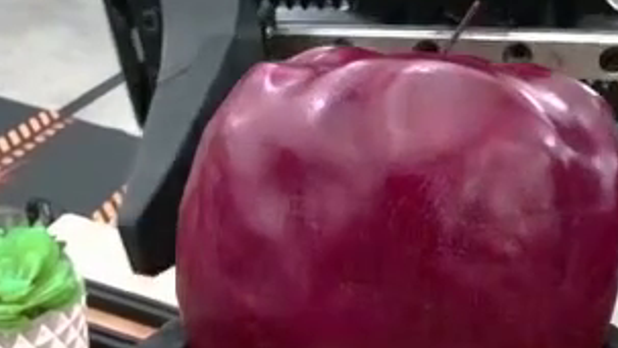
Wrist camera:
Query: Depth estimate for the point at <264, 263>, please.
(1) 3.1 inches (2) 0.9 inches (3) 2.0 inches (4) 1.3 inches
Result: 1
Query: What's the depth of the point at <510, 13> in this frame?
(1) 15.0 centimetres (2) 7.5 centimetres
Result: 1
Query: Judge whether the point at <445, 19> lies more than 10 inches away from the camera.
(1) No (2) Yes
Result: 1
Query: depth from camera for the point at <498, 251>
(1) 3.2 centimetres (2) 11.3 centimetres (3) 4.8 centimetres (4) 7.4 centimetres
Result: 4
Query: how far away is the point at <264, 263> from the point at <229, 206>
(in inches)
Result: 0.3 inches
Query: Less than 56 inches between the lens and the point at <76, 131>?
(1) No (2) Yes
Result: 1
